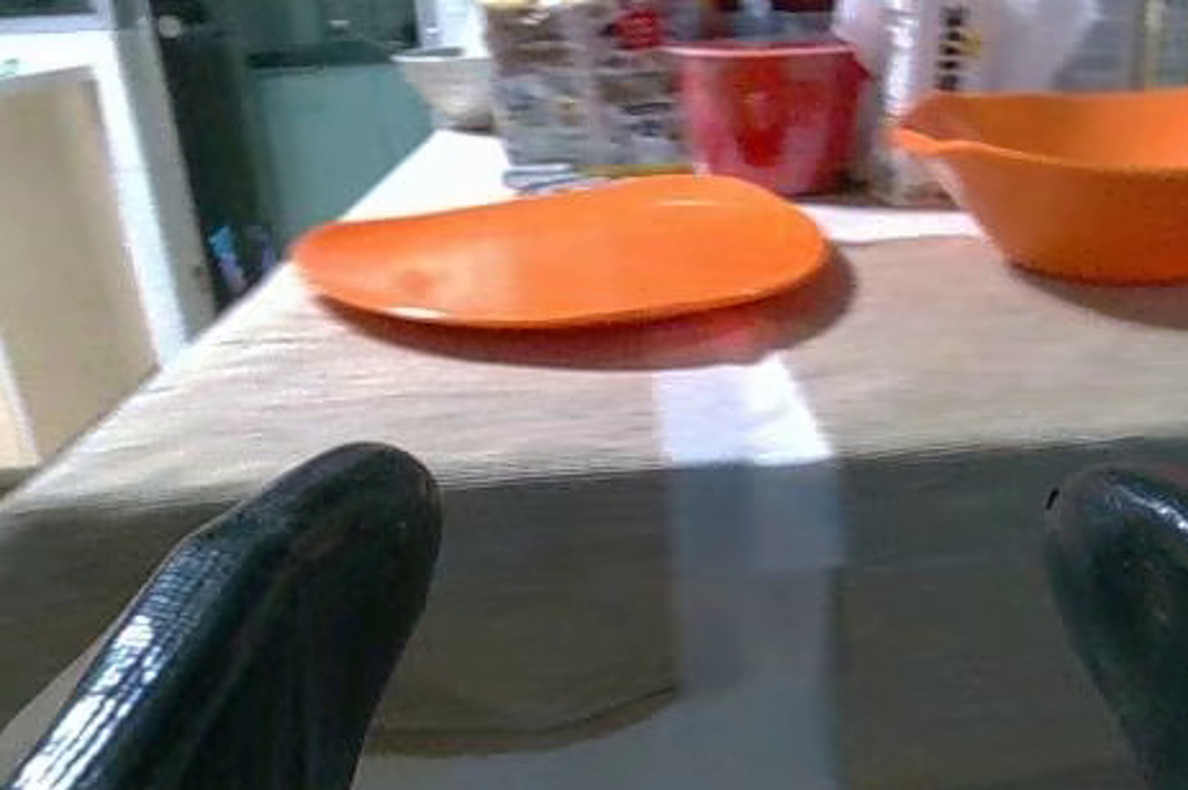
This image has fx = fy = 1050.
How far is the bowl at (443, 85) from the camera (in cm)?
87.3
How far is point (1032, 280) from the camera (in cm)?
39.9
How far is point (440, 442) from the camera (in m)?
0.294
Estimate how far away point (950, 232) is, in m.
0.478
